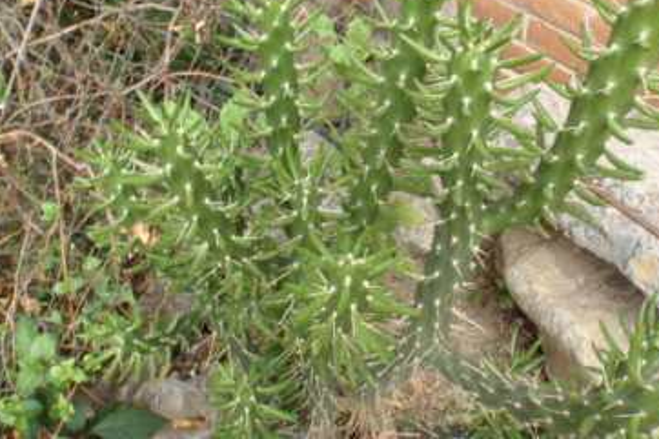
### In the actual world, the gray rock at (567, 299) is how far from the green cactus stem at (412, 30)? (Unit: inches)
26.8in

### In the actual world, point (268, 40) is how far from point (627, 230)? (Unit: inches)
26.9in

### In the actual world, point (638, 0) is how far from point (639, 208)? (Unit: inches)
23.3in

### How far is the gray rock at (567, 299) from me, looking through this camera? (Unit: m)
1.971m

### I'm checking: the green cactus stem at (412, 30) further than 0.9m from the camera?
yes

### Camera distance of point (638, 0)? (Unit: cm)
136.6cm

